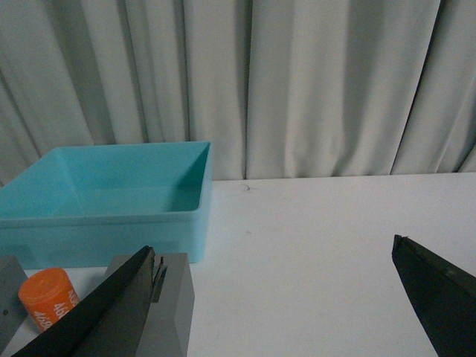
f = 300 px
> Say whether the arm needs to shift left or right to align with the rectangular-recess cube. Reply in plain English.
Pretty sure it's left.
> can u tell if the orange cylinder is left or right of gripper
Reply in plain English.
Left, as far as I can tell.
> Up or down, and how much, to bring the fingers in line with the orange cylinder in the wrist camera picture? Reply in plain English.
It's 18.8 cm down.
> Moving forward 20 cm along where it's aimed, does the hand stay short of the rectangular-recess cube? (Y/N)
N
